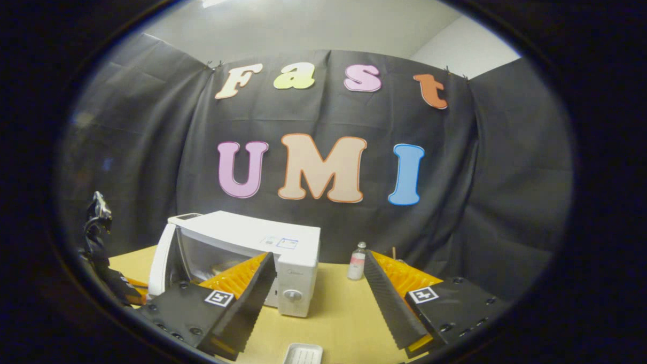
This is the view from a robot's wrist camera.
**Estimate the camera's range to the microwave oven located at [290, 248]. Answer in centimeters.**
38.4 centimeters

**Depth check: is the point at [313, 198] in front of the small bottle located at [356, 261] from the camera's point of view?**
no

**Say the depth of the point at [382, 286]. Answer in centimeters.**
9.2 centimeters

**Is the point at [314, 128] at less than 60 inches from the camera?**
yes

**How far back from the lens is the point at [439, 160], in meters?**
0.668 meters

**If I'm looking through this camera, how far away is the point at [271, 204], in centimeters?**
74.2 centimeters

